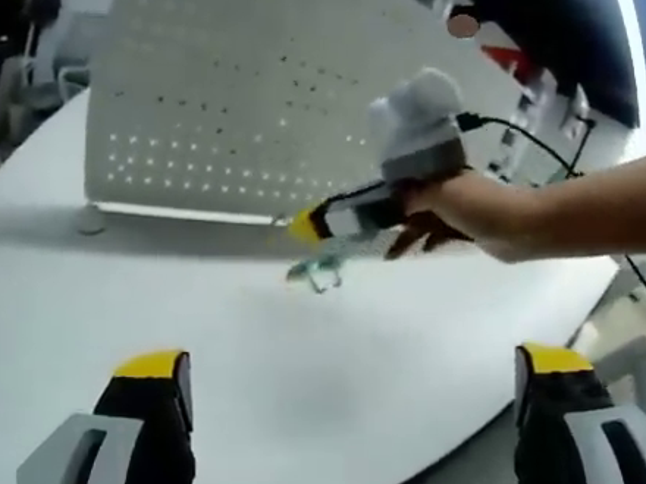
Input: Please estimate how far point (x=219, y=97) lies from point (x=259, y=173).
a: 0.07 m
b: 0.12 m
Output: b
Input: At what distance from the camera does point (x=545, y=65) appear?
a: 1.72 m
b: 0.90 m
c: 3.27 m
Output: c
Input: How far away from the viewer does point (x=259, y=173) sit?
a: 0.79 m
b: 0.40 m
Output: b
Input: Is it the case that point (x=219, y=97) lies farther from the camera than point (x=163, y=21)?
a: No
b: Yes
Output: b
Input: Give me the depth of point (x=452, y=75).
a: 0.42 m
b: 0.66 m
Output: a
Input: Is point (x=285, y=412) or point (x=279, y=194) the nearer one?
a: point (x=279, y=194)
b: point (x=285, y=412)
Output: b
